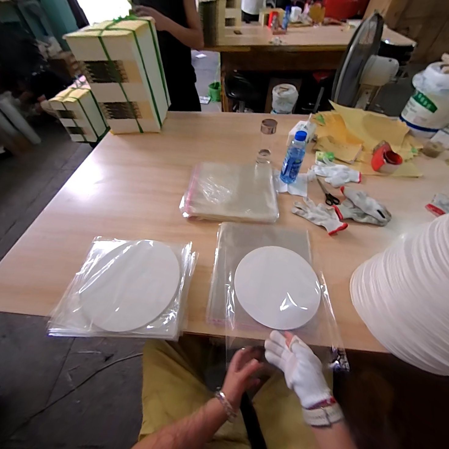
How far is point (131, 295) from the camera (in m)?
0.50
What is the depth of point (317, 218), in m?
0.70
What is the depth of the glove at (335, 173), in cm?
84.1
